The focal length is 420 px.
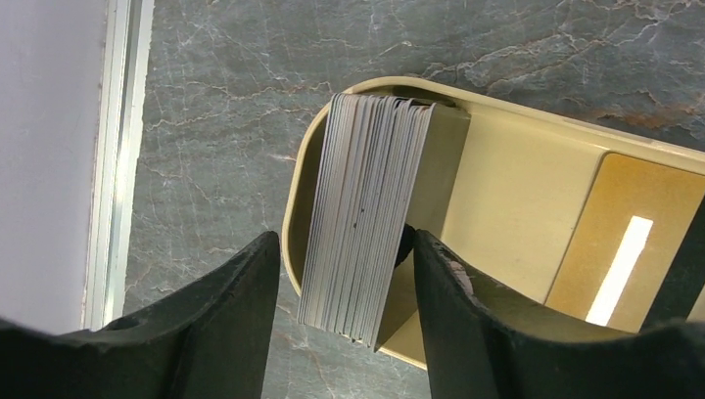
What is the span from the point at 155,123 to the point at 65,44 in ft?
0.28

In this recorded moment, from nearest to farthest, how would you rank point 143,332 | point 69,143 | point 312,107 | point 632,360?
point 632,360 → point 143,332 → point 312,107 → point 69,143

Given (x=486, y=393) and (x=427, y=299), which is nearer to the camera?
(x=486, y=393)

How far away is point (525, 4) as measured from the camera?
6.32 inches

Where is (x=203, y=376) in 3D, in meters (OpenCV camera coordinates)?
(-0.025, 0.030, 0.072)

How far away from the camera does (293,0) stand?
190 mm

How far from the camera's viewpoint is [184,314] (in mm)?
78

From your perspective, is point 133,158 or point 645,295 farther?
point 133,158

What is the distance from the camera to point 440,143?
143mm

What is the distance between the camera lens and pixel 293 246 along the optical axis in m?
0.16

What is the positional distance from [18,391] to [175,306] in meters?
0.05

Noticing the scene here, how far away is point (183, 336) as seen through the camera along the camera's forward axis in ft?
0.21

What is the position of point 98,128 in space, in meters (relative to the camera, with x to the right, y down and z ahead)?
(-0.176, -0.049, 0.288)

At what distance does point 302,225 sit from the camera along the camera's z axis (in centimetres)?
15.8

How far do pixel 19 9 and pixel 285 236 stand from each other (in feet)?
0.67

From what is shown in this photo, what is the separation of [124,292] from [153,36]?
15.7cm

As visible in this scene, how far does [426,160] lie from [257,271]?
62 millimetres

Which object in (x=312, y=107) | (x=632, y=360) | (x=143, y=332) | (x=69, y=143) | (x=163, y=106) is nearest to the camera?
(x=632, y=360)

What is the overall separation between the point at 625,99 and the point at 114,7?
0.925 ft

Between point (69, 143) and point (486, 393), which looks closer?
point (486, 393)

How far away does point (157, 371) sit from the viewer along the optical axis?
55mm

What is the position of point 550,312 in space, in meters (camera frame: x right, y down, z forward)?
(0.037, 0.021, 0.079)

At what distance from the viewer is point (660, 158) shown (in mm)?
153
